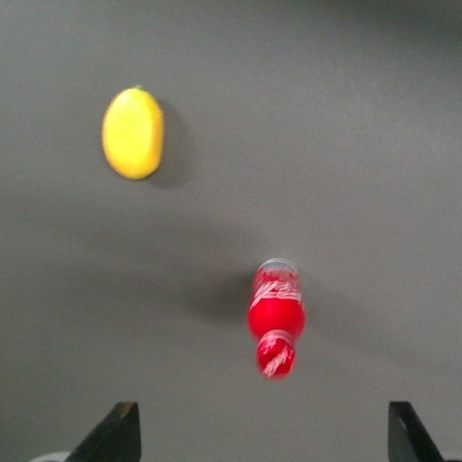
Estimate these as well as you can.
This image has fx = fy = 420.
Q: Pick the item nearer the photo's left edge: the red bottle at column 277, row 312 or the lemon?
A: the lemon
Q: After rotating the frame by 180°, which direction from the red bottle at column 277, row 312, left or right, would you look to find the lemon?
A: right
